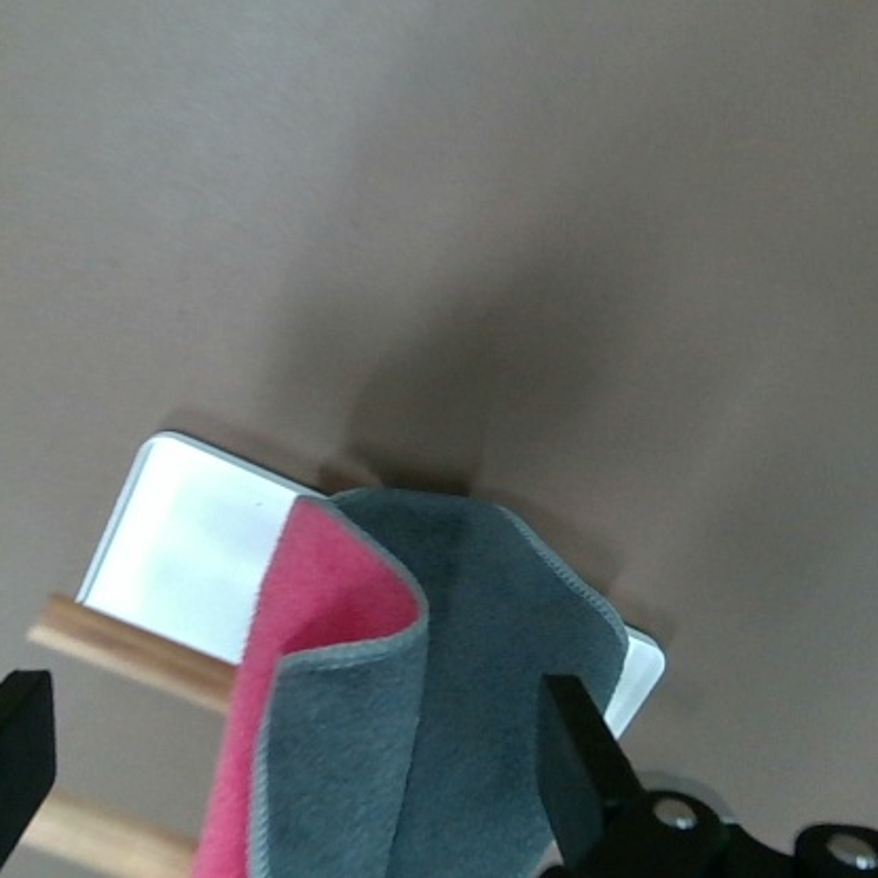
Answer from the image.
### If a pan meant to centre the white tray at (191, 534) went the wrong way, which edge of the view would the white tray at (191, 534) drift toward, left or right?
Left

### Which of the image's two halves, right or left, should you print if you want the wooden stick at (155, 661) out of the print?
Right

